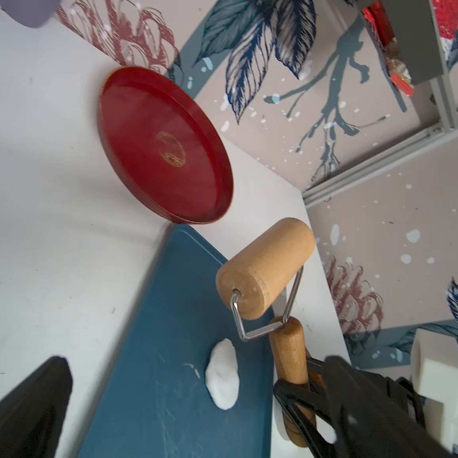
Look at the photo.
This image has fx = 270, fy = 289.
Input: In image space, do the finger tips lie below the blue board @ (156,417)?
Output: No
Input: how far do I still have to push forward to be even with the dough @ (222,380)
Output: Around 16.2 cm
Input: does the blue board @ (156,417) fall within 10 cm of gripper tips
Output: No
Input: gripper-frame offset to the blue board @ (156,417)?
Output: 4.5 cm left; 22.8 cm down; 10.4 cm forward
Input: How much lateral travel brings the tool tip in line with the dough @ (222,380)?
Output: 3.2 cm right
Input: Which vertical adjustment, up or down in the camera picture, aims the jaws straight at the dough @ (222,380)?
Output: Down
